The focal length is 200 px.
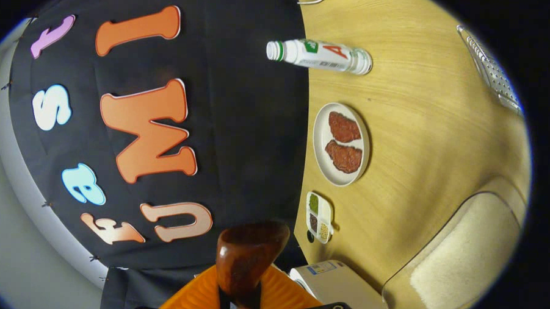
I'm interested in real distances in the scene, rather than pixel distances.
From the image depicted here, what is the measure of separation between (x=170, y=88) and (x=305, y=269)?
0.660 metres

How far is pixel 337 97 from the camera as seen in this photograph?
45.6 cm

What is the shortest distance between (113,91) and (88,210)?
0.614 meters

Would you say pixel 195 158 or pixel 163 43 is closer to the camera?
pixel 163 43

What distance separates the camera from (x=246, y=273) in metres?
0.075

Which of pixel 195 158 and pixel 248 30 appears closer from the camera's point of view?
pixel 248 30

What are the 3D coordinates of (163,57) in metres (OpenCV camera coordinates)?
(-0.296, -0.333, 0.433)

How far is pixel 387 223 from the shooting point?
323 mm

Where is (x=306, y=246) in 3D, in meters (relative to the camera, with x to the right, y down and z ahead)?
(0.156, 0.454, 0.774)

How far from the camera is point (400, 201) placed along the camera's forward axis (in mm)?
294

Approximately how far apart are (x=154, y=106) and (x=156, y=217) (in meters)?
0.511

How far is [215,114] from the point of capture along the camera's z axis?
1.886ft

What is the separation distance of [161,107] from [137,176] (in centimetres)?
29.9

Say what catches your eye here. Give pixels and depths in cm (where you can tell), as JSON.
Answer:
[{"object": "small seasoning dish", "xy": [320, 216], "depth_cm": 59.7}, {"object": "spoon", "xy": [251, 252], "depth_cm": 7.2}, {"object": "white bottle", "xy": [321, 56], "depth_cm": 27.2}, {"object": "metal wire holder", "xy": [492, 72]}]

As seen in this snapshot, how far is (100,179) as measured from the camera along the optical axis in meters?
0.508

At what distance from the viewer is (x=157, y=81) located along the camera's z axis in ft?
1.508

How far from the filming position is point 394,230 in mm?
301

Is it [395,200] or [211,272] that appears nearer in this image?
[211,272]
